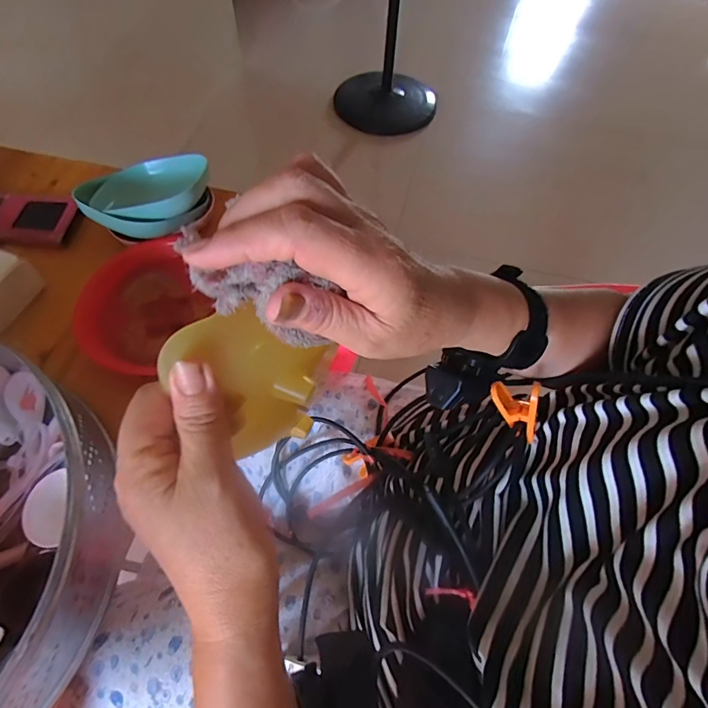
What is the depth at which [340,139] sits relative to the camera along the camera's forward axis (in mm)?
1605

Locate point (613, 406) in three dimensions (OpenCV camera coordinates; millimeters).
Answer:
(161, 33, 271)

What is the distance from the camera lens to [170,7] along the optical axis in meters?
1.562

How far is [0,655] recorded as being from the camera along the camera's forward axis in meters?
0.354

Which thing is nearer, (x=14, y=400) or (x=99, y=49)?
(x=14, y=400)

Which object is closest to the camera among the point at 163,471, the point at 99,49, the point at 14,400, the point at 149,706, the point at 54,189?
the point at 163,471

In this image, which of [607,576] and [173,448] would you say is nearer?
[173,448]

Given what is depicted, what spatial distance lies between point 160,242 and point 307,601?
44.3 cm

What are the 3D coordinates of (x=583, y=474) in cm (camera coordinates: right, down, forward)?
(14.2, 7.5, 27.1)

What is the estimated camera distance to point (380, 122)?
1750 millimetres

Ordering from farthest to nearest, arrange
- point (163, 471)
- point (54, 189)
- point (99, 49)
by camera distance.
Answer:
point (99, 49) → point (54, 189) → point (163, 471)

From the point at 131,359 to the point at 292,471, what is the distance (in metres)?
0.218

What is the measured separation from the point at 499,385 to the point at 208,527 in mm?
226

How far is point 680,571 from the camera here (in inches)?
7.82

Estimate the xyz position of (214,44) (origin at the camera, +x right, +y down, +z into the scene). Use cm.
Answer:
(-51.9, -114.7, 162.3)

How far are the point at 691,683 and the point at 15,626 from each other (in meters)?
0.459

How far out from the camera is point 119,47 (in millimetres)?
1607

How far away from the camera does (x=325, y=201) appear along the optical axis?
0.193m

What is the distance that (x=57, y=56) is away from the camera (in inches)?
61.84

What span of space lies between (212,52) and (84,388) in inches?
64.89

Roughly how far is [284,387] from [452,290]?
110 millimetres

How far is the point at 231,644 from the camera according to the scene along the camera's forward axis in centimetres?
19.9
